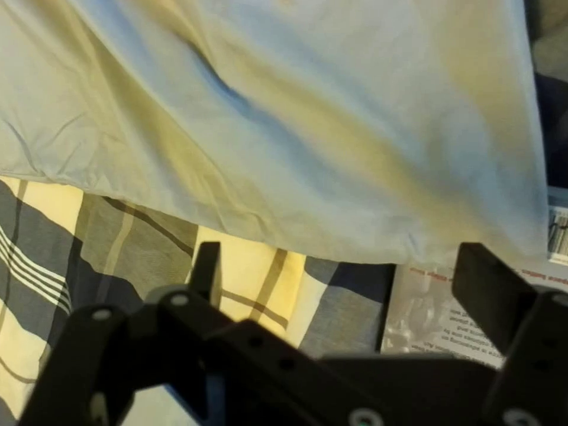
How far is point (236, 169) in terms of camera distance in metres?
0.279

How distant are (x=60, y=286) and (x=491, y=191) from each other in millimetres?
426

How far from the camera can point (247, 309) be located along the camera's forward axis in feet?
1.125

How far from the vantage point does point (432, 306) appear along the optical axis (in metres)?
0.276

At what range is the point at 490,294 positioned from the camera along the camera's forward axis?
14.1cm

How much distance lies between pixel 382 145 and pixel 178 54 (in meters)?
0.150

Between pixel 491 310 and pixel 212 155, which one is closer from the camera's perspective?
pixel 491 310

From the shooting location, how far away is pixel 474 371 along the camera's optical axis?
0.312 feet

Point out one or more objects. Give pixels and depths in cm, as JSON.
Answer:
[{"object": "book", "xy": [422, 313], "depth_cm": 28.1}, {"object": "large grey cloth", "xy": [251, 118], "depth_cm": 27.5}]

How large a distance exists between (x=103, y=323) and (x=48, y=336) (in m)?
0.466

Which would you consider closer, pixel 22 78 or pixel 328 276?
pixel 328 276

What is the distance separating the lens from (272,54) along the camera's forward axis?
262 millimetres

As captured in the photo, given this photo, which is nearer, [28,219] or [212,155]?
[212,155]

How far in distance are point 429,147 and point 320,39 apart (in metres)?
0.089

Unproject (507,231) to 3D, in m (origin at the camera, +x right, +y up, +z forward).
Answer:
(0.119, -0.010, 0.240)

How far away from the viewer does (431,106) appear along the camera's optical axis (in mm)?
244

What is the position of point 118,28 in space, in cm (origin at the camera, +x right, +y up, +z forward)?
(-12.0, 13.4, 30.7)

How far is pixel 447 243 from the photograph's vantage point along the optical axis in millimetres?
256
